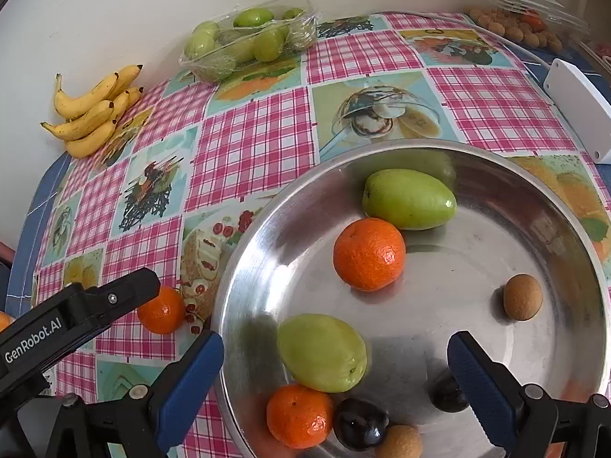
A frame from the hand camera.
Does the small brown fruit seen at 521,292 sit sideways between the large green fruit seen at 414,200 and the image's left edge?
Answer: no
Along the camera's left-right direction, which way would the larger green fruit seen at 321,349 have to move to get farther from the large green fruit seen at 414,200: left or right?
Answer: left
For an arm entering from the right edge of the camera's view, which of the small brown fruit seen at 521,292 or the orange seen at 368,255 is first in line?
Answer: the small brown fruit
